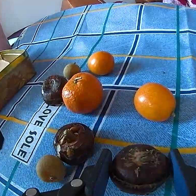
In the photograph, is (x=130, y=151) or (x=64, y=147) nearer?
(x=130, y=151)

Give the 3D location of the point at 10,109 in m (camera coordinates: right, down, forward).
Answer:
(-0.147, 0.014, 0.233)

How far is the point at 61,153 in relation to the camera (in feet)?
0.42

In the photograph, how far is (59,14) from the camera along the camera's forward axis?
1.368 ft

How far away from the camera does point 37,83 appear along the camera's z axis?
26.6 cm

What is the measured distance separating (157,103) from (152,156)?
0.05 meters

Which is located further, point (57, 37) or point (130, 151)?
point (57, 37)

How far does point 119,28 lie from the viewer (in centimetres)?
30.8

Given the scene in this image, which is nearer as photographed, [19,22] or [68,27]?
[68,27]

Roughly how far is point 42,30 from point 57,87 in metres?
0.31

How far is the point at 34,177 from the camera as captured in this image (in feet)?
0.45

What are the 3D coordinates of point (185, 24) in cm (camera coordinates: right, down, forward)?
(15.8, -14.9, 24.7)

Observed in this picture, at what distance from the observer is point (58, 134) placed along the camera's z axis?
14.0 centimetres

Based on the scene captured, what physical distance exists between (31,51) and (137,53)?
0.967 ft

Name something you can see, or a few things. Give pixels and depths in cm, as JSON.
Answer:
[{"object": "flat dark-brown round fruit", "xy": [140, 172], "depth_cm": 8.6}]

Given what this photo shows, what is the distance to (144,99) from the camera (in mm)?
141

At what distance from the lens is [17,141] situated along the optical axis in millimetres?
176

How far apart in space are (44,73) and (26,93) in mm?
52
